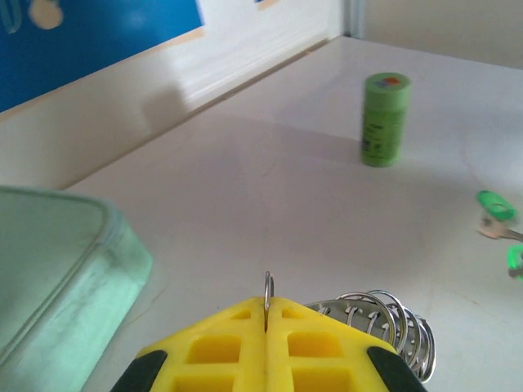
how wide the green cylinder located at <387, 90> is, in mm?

47 mm.

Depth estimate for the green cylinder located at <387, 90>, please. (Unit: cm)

35.0 cm.

